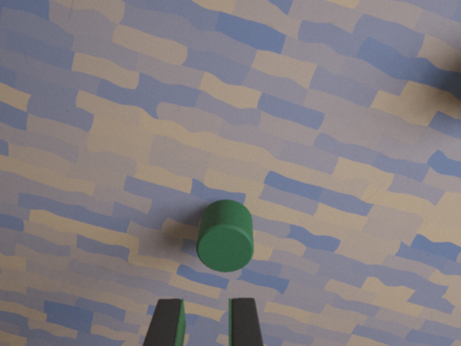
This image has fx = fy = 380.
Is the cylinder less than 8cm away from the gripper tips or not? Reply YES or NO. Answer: YES
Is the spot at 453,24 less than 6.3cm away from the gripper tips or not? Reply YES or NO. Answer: NO
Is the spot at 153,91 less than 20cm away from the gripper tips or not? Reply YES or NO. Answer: YES
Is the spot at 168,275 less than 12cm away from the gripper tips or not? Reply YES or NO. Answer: YES
